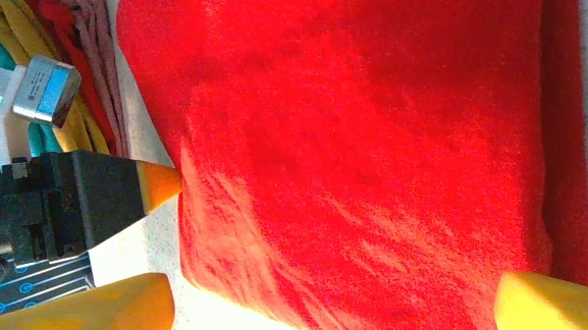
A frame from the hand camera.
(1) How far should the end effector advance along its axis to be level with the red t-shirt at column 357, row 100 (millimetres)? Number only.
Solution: 69
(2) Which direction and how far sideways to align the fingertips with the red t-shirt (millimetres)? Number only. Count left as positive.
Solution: -9
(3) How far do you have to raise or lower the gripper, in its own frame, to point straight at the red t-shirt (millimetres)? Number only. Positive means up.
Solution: +22
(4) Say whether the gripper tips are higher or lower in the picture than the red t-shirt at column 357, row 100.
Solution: lower
